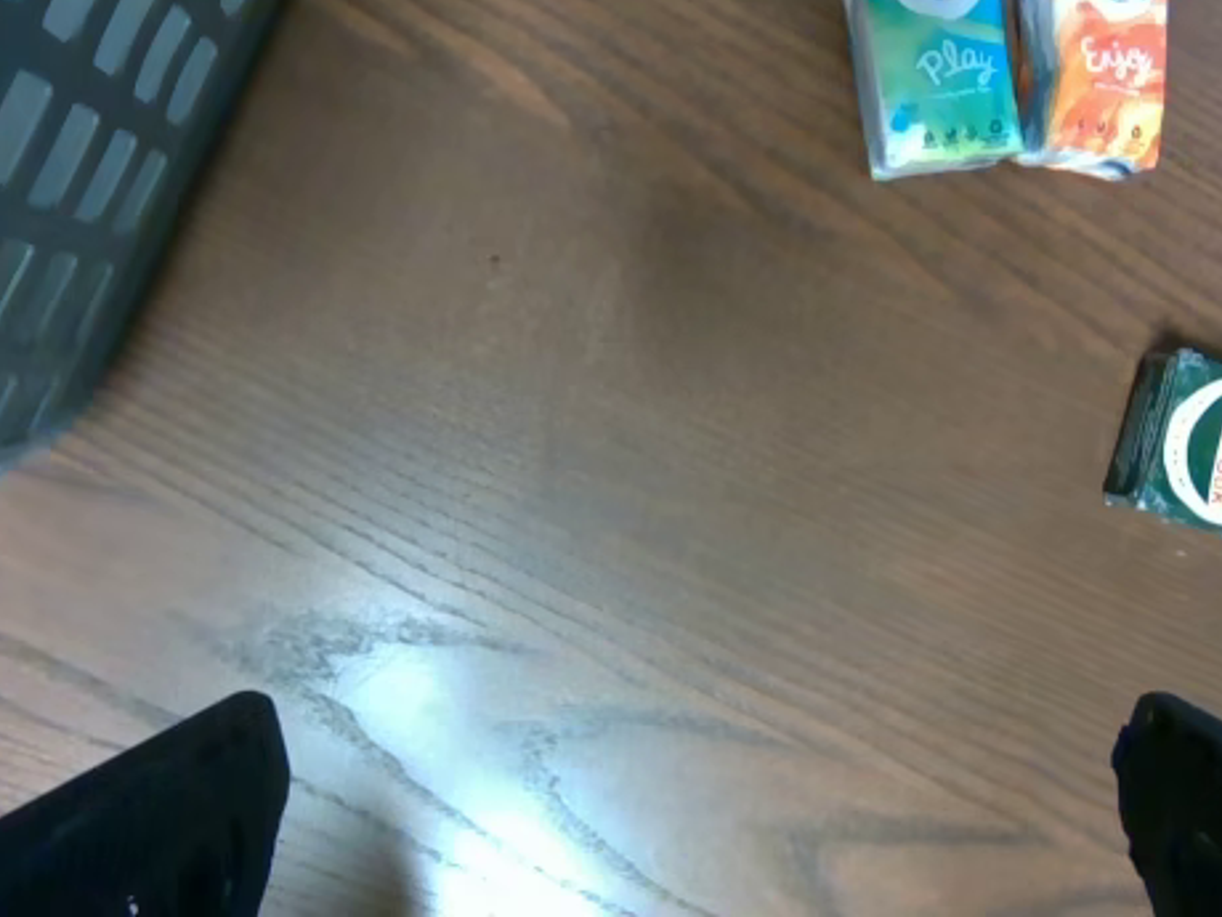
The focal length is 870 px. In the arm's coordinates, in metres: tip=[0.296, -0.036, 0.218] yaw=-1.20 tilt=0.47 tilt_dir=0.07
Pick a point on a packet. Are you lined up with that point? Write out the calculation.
Packet: at (928, 9)
Where the gripper would land: (601, 523)
Error right in the image ≈ 0.111 m
Error up in the image ≈ 0.182 m
Image right, in the arm's axes = (cos(yaw), sin(yaw)) = (cos(-1.20), sin(-1.20)) = (0.362, -0.932)
Image up, in the arm's axes = (-sin(yaw), cos(yaw)) = (0.932, 0.362)
Move = error right × image right + error up × image up = 0.111 × (0.362, -0.932) + 0.182 × (0.932, 0.362) = (0.210, -0.038) m
New position = tip + move = (0.296, -0.036) + (0.210, -0.038) = (0.506, -0.074) m
Distance to move = √(0.210² + (-0.038)²) = 0.213 m
Lined up (within 0.02 m)? 0.213 ≥ 0.02, so no
